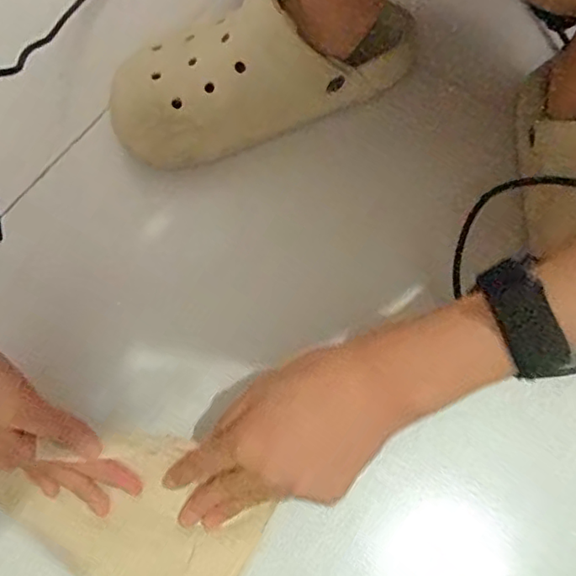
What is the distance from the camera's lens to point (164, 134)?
16.47 inches

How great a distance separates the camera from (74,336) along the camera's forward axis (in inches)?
15.96

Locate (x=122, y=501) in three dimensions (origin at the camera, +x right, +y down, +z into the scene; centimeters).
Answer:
(-10.7, 13.8, 35.6)

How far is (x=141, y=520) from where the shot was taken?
1.160 ft

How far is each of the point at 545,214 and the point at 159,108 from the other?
0.290m

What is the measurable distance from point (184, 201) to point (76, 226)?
87 mm

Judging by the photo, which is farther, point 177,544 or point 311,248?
point 311,248

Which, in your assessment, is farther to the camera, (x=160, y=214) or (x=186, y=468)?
(x=160, y=214)

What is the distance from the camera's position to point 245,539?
0.348 meters

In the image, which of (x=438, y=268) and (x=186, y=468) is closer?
(x=186, y=468)

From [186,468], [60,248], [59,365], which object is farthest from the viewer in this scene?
[60,248]

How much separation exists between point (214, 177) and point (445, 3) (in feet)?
0.742

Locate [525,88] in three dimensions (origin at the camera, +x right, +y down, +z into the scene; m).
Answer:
(0.183, -0.153, 0.455)

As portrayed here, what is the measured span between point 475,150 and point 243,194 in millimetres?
187

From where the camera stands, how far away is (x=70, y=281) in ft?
1.387

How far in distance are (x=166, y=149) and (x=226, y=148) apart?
5.0 cm

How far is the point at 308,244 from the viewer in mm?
459

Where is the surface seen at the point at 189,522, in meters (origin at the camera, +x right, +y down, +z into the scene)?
(-0.063, 0.150, 0.352)

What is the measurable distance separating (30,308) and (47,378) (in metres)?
0.057

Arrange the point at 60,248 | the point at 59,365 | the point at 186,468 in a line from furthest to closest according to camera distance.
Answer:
the point at 60,248, the point at 59,365, the point at 186,468

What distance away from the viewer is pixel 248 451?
299 millimetres

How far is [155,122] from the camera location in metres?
0.416

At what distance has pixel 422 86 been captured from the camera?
473mm
